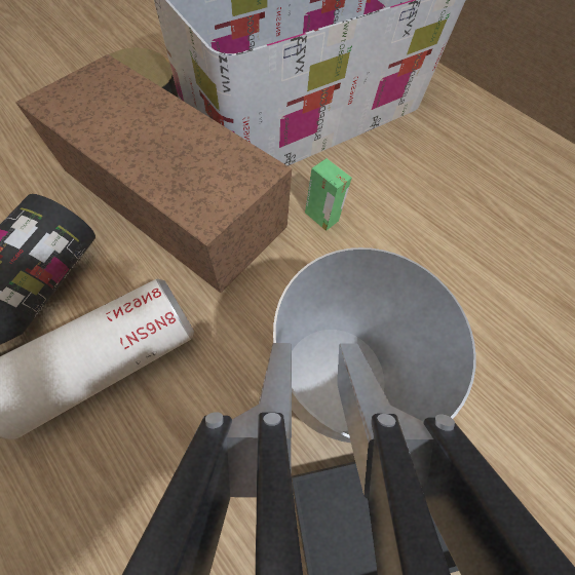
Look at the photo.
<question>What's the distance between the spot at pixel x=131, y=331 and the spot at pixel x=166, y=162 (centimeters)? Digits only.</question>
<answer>12.9</answer>
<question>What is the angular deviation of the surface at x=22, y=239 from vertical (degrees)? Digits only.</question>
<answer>69</answer>
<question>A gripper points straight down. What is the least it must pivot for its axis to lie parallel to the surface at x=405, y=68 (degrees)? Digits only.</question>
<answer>0</answer>
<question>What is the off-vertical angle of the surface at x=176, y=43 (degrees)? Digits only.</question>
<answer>0</answer>
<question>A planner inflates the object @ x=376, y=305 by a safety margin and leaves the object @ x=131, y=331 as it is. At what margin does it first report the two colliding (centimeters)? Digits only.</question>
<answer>6.8</answer>
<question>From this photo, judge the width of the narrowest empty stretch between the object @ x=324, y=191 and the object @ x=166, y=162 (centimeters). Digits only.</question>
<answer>2.6</answer>
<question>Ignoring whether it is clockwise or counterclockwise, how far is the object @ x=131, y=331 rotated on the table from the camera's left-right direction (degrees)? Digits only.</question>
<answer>34</answer>
